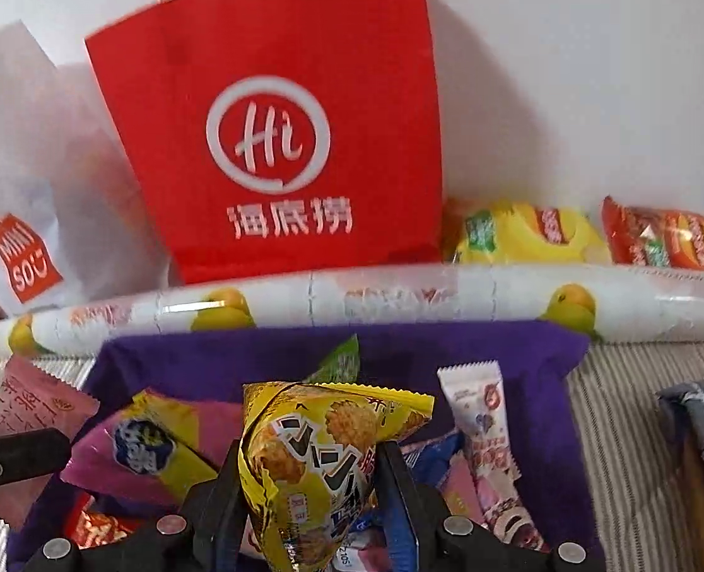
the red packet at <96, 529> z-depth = 6 inches
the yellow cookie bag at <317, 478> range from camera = 4 inches
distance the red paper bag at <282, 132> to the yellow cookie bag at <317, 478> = 8 inches
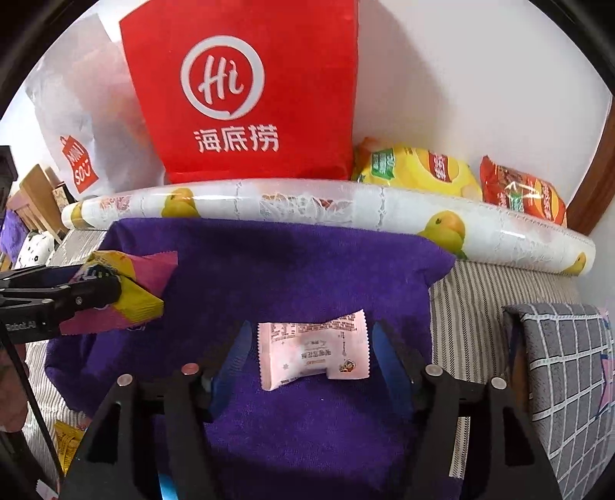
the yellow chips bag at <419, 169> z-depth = 9 inches
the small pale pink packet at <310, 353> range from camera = 6 inches
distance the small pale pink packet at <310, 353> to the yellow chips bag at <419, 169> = 9 inches
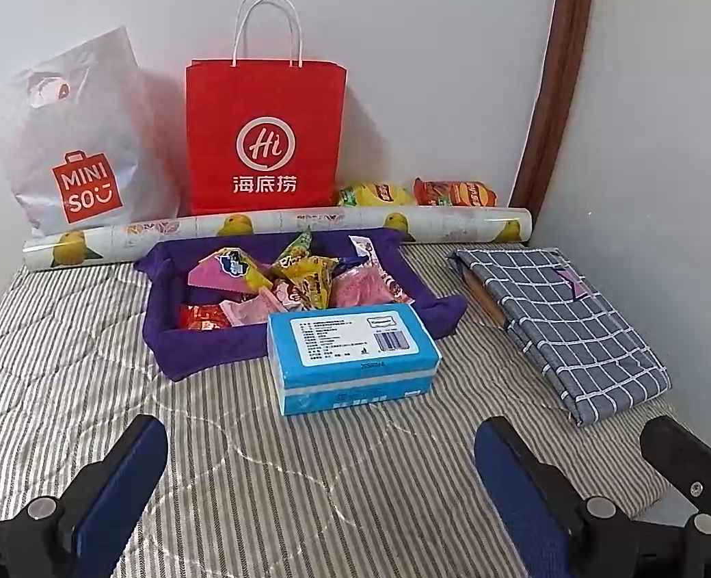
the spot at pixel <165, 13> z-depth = 19 inches
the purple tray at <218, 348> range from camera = 16 inches
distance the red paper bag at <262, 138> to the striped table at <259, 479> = 18 inches
